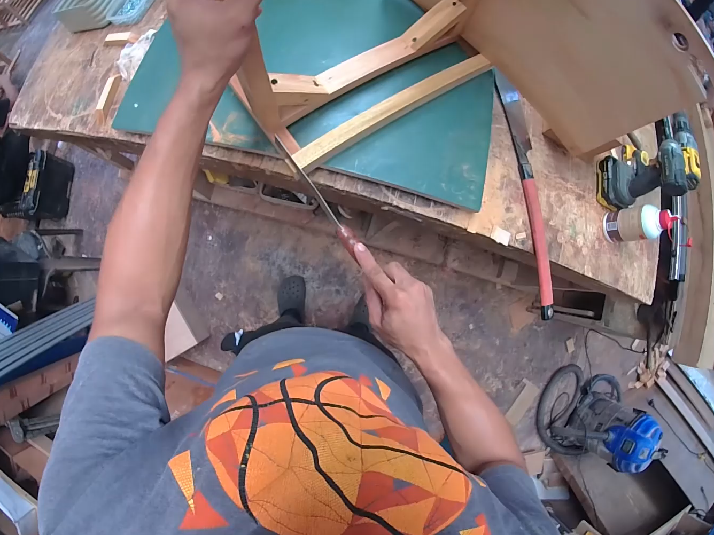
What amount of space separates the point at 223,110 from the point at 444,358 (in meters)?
0.498

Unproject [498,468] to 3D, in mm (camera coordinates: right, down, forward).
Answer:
(176, 240, 316)

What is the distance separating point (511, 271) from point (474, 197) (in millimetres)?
790

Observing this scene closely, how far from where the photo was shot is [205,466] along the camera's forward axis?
0.165 m

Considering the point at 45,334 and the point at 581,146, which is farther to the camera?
the point at 45,334

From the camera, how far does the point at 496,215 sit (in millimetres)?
557

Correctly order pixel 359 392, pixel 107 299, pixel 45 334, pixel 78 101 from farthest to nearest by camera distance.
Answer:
pixel 45 334 > pixel 78 101 > pixel 359 392 > pixel 107 299

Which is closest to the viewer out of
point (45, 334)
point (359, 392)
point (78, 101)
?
point (359, 392)

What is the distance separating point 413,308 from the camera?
0.390m

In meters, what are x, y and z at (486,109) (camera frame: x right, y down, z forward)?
(0.236, -0.279, 0.509)

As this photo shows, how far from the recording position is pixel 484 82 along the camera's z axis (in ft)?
1.671

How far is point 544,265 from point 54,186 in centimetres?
188.5

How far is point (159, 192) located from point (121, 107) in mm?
418

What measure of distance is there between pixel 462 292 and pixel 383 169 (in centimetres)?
108.2

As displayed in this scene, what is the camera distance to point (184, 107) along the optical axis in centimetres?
21.3

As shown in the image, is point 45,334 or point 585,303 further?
point 585,303

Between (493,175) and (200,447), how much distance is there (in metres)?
0.597

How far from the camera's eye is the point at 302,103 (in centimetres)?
42.0

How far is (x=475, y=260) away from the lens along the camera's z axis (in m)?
1.165

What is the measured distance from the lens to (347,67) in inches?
17.53

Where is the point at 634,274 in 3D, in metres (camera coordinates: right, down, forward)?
(0.709, 0.021, 0.614)

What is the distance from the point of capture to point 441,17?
409 mm

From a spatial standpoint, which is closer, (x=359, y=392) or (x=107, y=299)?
(x=107, y=299)
